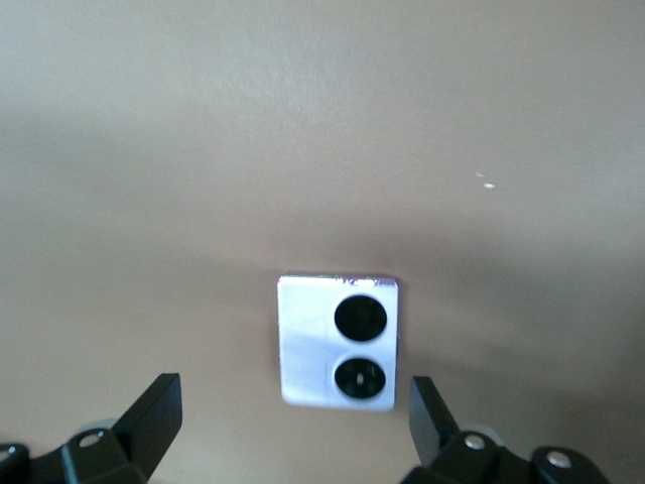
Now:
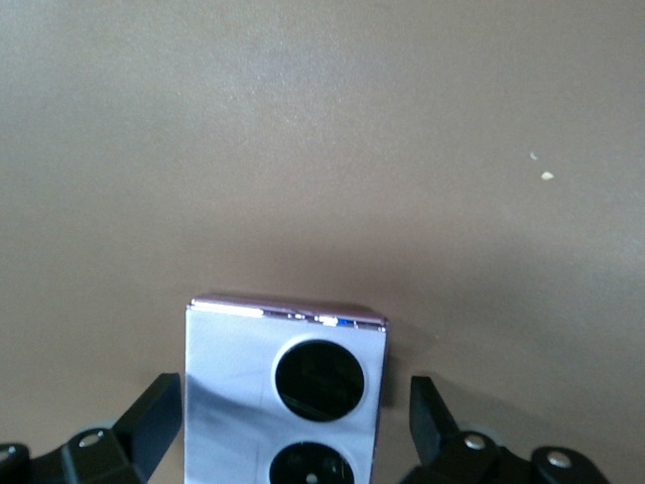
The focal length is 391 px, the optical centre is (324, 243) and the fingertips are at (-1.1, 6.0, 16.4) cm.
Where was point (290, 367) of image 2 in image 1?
[343, 311]
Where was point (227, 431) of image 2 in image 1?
[306, 354]
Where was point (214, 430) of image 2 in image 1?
[298, 354]
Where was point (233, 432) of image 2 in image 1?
[310, 354]
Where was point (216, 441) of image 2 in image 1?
[300, 361]
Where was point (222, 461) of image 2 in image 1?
[304, 373]
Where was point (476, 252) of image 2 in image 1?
[450, 235]
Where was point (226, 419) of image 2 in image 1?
[305, 347]
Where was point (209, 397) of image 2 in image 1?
[294, 334]
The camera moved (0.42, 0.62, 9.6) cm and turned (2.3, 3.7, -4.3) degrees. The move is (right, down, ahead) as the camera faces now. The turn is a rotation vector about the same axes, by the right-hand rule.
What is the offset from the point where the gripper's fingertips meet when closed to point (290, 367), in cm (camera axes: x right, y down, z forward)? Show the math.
In image 1: (343, 311)
Lens distortion: small
With the camera's turn undone = (343, 311) rotated by (-2.3, -3.7, 4.3) degrees = (312, 328)
Shift in y = 328 - 367 = -39 px
Pixels from centre = 328 - 243 = 85 px
Depth = (focal length * move down - pixels from centre * move ahead) / shift = (391 * 0.62 - 85 * 9.6) / (-39) = (242.42 - 816) / (-39) = -573.58 / (-39) = 14.7 cm
Right of the camera = (x - centre x) * depth / focal length = (290 - 324) * 14.7 / 391 = -1.3 cm
Down from the camera = (y - centre y) * depth / focal length = (367 - 243) * 14.7 / 391 = 4.7 cm
Offset = (right, down, depth) - fingertips = (-1.3, 4.7, 14.7) - (-1.1, 6.0, 16.4) = (-0.2, -1.3, -1.7) cm
Is that point where the fingertips would close? maybe
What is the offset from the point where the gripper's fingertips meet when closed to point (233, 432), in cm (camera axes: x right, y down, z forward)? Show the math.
In image 1: (310, 354)
Lens distortion: small
With the camera's turn undone = (310, 354) rotated by (-2.3, -3.7, 4.3) degrees = (275, 369)
Shift in y = 369 - 432 = -63 px
Pixels from centre = 369 - 243 = 126 px
Depth = (focal length * move down - pixels from centre * move ahead) / shift = (391 * 0.62 - 126 * 9.6) / (-63) = (242.42 - 1209.6) / (-63) = -967.18 / (-63) = 15.4 cm
Right of the camera = (x - centre x) * depth / focal length = (233 - 324) * 15.4 / 391 = -3.6 cm
Down from the camera = (y - centre y) * depth / focal length = (432 - 243) * 15.4 / 391 = 7.4 cm
Offset = (right, down, depth) - fingertips = (-3.6, 7.4, 15.4) - (-1.1, 6.0, 16.4) = (-2.5, 1.4, -1.0) cm
Is that point where the fingertips would close? maybe
